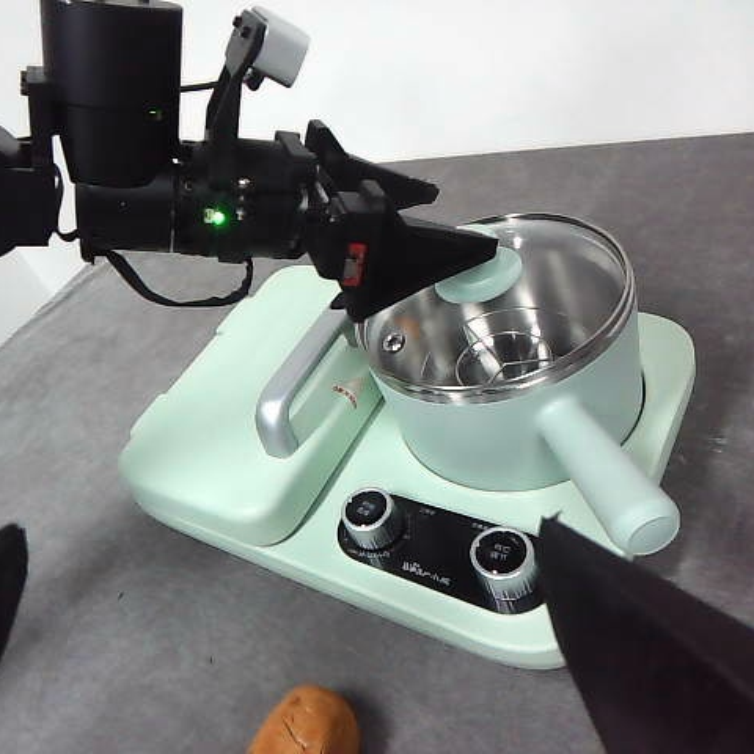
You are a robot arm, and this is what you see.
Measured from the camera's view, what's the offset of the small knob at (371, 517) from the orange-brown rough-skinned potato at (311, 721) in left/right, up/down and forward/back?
Right: 0.04 meters, up: 0.10 meters and forward: 0.05 meters
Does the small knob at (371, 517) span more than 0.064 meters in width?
No
